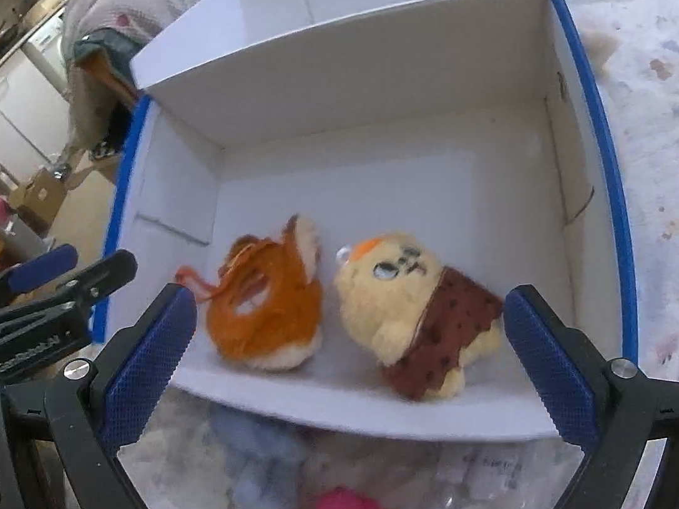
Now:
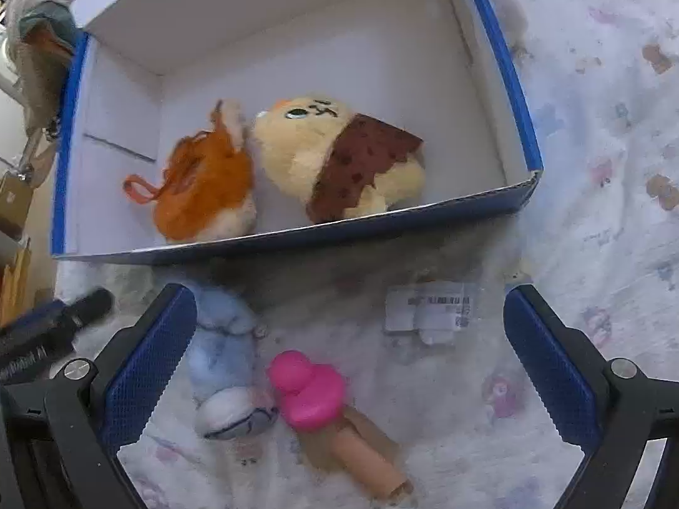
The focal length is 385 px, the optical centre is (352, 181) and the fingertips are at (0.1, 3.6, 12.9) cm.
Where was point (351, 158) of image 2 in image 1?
[440, 335]
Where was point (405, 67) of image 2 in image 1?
[498, 212]
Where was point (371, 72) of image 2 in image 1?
[461, 210]
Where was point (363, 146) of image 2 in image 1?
[453, 318]
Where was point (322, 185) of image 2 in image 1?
[407, 362]
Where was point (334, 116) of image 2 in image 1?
[423, 274]
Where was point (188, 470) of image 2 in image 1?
out of view
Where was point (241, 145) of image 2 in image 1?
[314, 274]
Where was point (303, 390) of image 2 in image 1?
out of view
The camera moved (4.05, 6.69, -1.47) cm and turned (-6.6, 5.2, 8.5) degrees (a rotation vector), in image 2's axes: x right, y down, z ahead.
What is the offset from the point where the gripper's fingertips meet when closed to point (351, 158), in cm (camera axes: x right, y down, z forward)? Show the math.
Same point in image 1: (440, 335)
Lens distortion: too large to triangulate
Depth by eye: about 21.9 cm
Right of the camera = (x - centre x) * depth / focal length = (351 - 352) * 21.9 / 385 = -0.1 cm
Down from the camera = (y - centre y) * depth / focal length = (158 - 181) * 21.9 / 385 = -1.3 cm
From the fingertips = (right, down, depth) - fingertips = (-0.1, -1.3, 21.9) - (0.1, 3.6, 12.9) = (-0.2, -4.9, 9.0) cm
Between the fingers? no
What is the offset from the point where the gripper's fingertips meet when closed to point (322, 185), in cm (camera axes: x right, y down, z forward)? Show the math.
Same point in image 1: (407, 362)
Lens distortion: too large to triangulate
Depth by eye: about 21.3 cm
Right of the camera = (x - centre x) * depth / focal length = (322 - 352) * 21.3 / 385 = -1.7 cm
Down from the camera = (y - centre y) * depth / focal length = (185 - 181) * 21.3 / 385 = 0.2 cm
From the fingertips = (right, down, depth) - fingertips = (-1.7, 0.2, 21.3) - (0.1, 3.6, 12.9) = (-1.8, -3.4, 8.4) cm
Between the fingers? no
